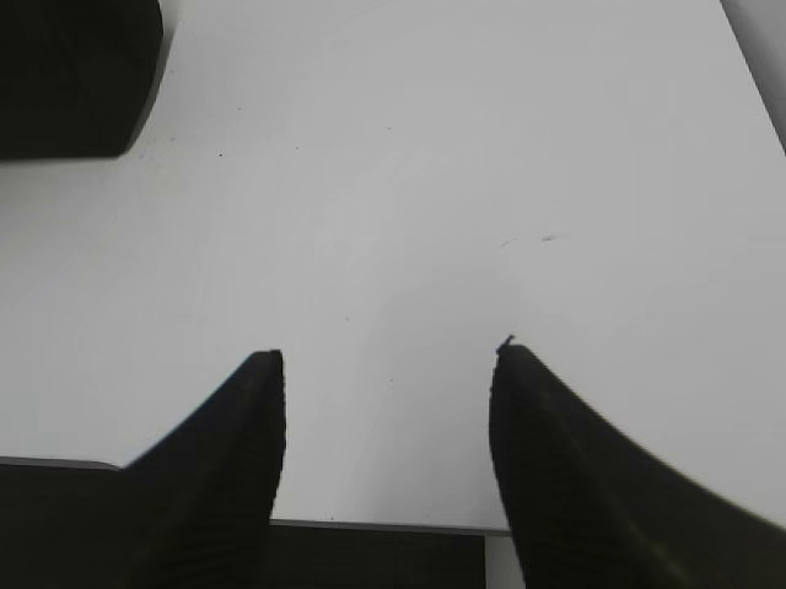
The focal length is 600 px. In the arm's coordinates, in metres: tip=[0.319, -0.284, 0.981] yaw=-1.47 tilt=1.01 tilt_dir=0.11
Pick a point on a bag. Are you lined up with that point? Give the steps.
Bag: at (68, 74)
Where the gripper would land, going straight down: (392, 554)
Gap right in the picture ≈ -0.196 m
Gap up in the picture ≈ 0.267 m
Picture right, in the arm's axes = (cos(yaw), sin(yaw)) = (cos(-1.47), sin(-1.47)) = (0.101, -0.995)
Picture up, in the arm's axes = (-sin(yaw), cos(yaw)) = (0.995, 0.101)
Move = gap right × picture right + gap up × picture up = -0.196 × (0.101, -0.995) + 0.267 × (0.995, 0.101) = (0.246, 0.222) m
New position = tip + move = (0.319, -0.284) + (0.246, 0.222) = (0.565, -0.062) m
Length of the move = √(0.246² + 0.222²) = 0.331 m
Lined up (within 0.02 m)? 0.331 ≥ 0.02, so no
